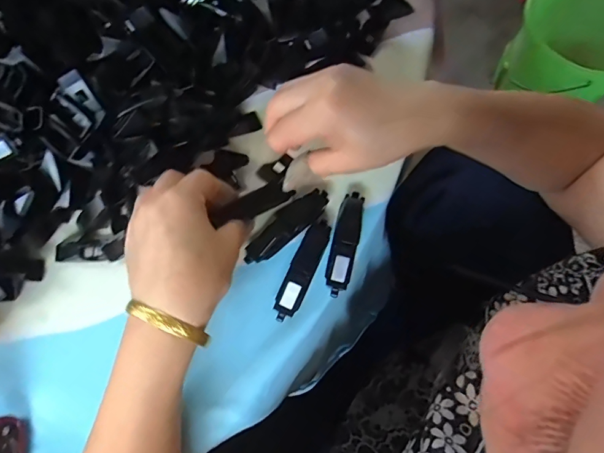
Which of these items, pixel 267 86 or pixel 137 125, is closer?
pixel 137 125

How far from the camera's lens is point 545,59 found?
95.3 cm

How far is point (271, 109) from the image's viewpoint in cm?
28.8

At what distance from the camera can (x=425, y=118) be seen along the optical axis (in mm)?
273

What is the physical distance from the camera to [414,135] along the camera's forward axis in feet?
0.906

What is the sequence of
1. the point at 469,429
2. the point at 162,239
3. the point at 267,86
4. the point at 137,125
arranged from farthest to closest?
the point at 267,86, the point at 137,125, the point at 469,429, the point at 162,239

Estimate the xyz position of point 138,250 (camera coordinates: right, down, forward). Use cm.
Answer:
(-10.0, 1.4, 24.6)

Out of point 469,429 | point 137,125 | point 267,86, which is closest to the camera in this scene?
point 469,429

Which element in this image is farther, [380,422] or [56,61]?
[380,422]

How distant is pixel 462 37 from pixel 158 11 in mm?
1318

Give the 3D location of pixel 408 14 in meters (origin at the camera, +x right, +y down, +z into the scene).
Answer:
(0.098, -0.196, 0.380)

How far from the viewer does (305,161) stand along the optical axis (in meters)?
0.296

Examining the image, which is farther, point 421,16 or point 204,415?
point 421,16

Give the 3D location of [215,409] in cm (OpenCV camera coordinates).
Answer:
(-6.0, 12.8, 28.2)

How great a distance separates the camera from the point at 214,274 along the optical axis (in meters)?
0.240

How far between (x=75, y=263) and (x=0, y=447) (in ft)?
0.425

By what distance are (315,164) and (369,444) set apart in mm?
258

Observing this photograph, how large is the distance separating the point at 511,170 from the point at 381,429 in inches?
10.27

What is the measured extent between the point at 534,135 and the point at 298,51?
20.7cm

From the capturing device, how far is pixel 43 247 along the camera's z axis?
1.046 feet

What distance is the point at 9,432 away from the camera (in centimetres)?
27.0

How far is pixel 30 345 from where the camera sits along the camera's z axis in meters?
0.296

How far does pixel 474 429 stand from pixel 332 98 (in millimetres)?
239
